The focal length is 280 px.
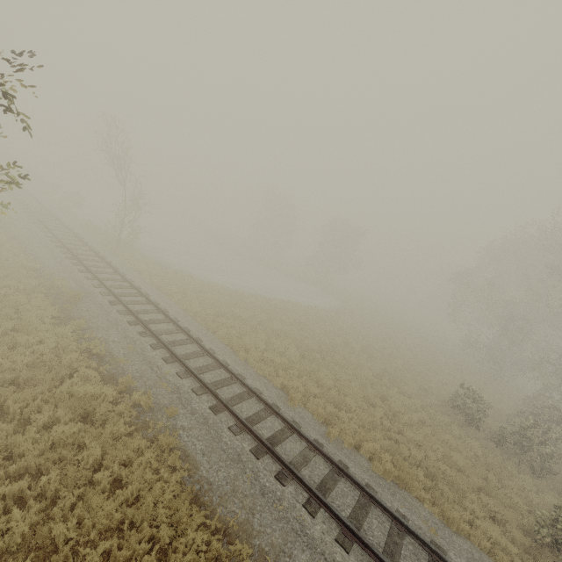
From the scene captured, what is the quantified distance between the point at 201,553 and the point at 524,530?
40.3 feet

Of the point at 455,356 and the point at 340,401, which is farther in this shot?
the point at 455,356

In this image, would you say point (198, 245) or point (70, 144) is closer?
point (198, 245)

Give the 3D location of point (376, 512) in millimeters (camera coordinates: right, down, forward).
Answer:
(2711, 6584, 7996)

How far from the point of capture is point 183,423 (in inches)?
338

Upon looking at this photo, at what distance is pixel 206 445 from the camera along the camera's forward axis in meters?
8.15

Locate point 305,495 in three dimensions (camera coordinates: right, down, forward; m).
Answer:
(0.66, 5.83, 7.64)

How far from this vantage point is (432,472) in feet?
37.4

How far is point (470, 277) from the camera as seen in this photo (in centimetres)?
3428

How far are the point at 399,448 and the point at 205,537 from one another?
27.3ft

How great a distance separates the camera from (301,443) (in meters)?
9.48

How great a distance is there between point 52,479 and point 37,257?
14.1 metres

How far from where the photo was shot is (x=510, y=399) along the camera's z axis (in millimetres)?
24625

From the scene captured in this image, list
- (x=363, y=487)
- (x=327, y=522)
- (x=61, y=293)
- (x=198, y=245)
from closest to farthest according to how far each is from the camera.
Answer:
(x=327, y=522) → (x=363, y=487) → (x=61, y=293) → (x=198, y=245)

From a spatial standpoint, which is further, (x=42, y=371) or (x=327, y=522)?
(x=42, y=371)

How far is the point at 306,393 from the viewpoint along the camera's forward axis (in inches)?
525

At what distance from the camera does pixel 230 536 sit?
636cm

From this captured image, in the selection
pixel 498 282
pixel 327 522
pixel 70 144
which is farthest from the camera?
pixel 70 144

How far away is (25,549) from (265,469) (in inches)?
201
